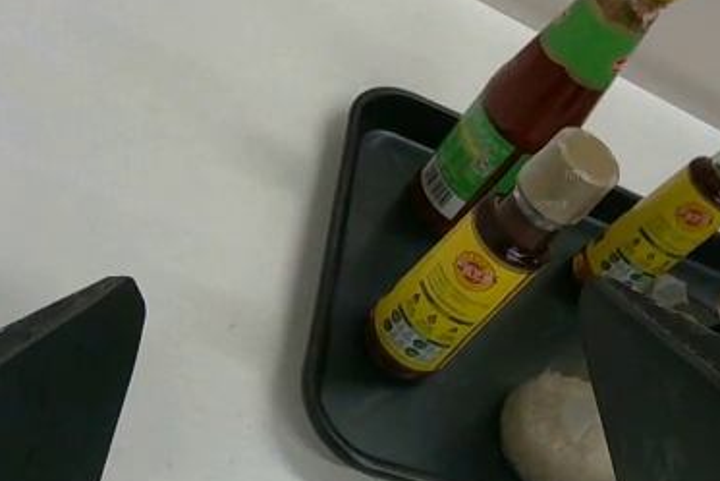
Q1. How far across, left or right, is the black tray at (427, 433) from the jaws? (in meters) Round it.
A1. To be in line with the black tray, the fingertips should slide 0.03 meters right.

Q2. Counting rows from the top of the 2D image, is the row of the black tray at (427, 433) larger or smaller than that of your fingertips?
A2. The row number is larger for the black tray at (427, 433).

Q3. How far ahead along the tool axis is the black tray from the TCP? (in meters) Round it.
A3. The forward distance from the fingertips along the gripper's pointing direction to the black tray is 0.06 meters.

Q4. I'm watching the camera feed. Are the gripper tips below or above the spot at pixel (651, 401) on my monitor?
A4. The gripper tips appear above the spot at pixel (651, 401) in the image.

